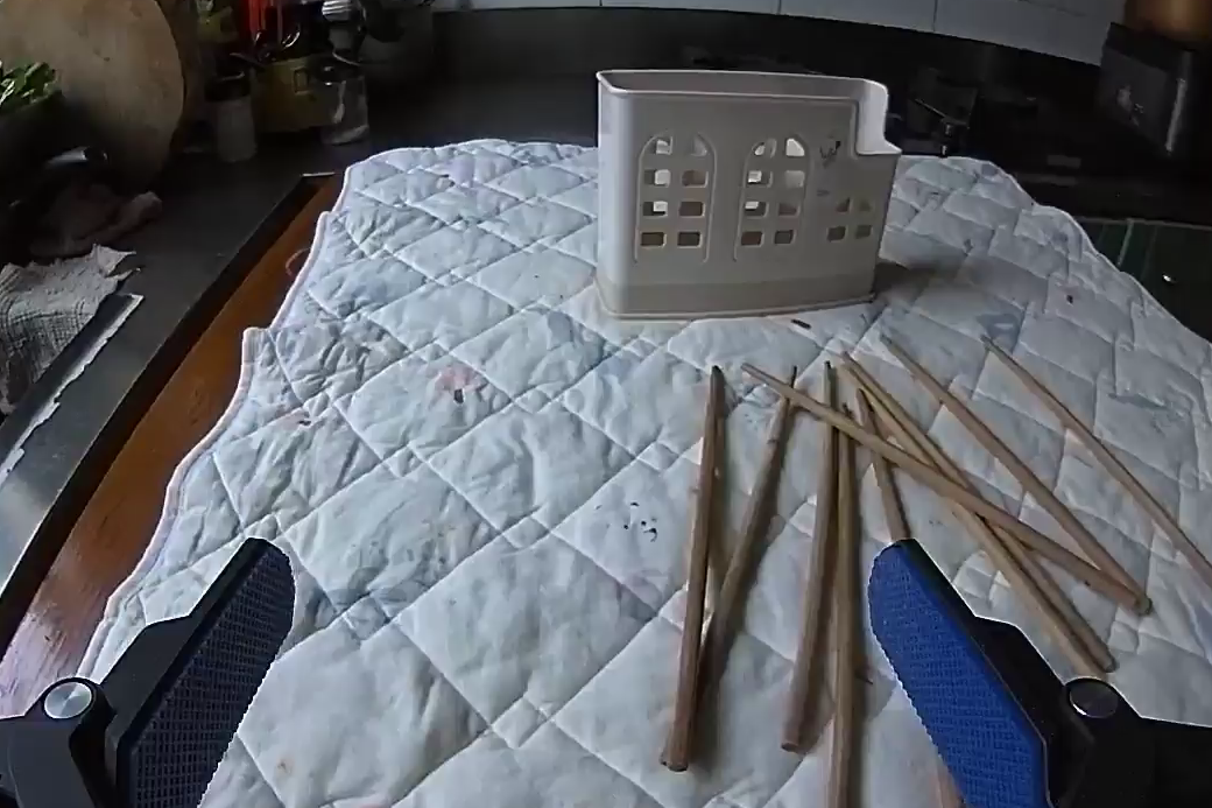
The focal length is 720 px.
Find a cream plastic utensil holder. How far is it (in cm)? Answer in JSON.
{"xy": [746, 192], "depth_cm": 40.2}
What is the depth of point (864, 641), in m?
0.241
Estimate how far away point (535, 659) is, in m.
0.241
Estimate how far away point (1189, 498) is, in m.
0.286
